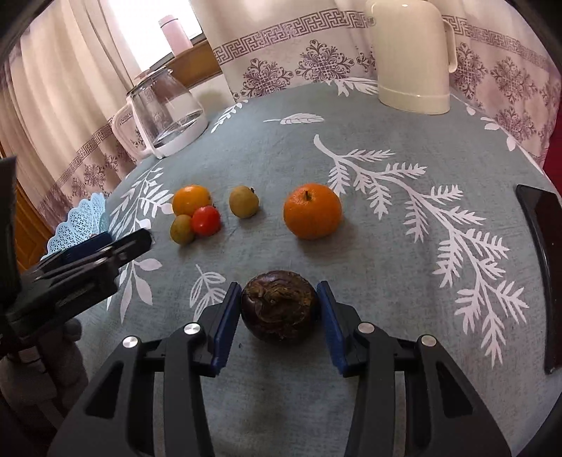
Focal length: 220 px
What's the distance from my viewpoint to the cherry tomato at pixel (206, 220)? The camera is 0.181 m from the cherry tomato at pixel (206, 220).
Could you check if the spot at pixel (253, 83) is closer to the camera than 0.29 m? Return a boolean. False
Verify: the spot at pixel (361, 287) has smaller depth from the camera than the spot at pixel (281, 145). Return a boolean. True
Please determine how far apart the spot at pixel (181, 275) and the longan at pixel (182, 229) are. About 0.042 m apart.
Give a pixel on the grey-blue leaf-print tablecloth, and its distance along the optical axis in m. (386, 246), 0.127 m
